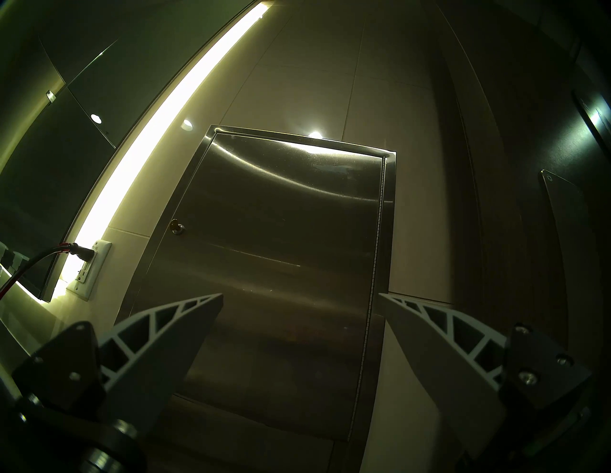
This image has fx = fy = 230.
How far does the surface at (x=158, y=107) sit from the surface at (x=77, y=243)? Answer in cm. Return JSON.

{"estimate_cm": 38.0}

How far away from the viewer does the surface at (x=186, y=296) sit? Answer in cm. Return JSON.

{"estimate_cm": 37.0}

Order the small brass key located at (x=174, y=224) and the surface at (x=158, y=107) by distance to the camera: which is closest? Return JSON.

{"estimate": "small brass key located at (x=174, y=224)"}

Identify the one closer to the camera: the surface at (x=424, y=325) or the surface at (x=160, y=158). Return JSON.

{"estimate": "surface at (x=424, y=325)"}

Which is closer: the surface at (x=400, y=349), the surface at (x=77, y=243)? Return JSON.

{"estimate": "surface at (x=400, y=349)"}

